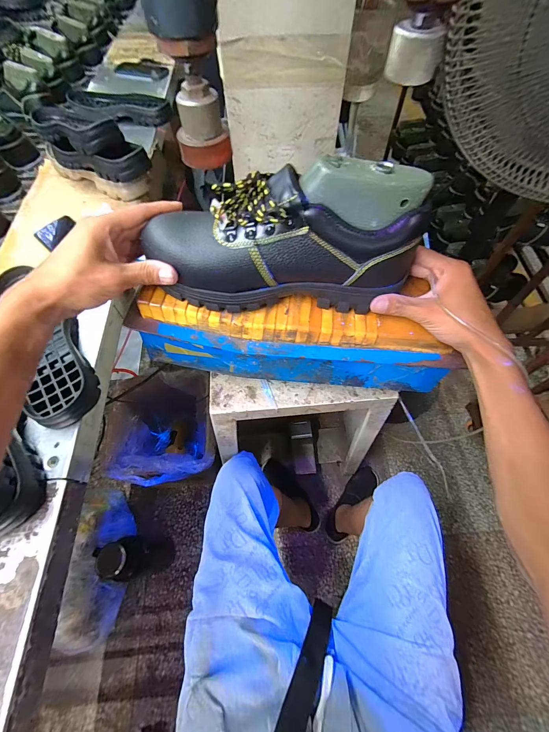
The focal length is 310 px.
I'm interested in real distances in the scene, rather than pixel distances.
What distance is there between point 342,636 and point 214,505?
11.04 inches

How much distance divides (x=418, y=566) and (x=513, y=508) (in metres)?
0.24

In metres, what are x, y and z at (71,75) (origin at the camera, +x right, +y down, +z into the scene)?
(-0.657, -0.938, 0.989)

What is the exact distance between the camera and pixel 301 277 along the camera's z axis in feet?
1.05

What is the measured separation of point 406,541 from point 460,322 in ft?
1.25

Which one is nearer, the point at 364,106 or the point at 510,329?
the point at 510,329

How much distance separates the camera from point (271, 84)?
0.41 m

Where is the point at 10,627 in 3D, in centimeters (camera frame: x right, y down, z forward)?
(-26.6, 26.4, 30.9)

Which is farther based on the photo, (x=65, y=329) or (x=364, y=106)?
(x=364, y=106)

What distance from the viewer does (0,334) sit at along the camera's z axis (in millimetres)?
241

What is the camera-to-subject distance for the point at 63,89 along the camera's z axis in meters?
0.90

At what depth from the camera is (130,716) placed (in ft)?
2.51

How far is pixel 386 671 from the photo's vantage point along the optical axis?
0.41 m

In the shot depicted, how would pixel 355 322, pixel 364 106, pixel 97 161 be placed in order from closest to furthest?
1. pixel 355 322
2. pixel 97 161
3. pixel 364 106

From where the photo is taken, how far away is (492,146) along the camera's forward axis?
1.409 feet

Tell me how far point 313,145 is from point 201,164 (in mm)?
297

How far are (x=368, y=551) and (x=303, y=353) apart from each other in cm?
38.9

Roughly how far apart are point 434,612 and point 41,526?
21.17 inches

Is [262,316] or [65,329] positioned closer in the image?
[262,316]

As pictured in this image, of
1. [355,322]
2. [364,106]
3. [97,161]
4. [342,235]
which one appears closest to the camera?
[342,235]

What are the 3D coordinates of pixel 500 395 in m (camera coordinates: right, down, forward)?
(0.230, 0.030, 0.312)

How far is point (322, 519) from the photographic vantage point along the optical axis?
97.9 centimetres

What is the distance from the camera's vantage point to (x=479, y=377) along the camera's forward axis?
328mm
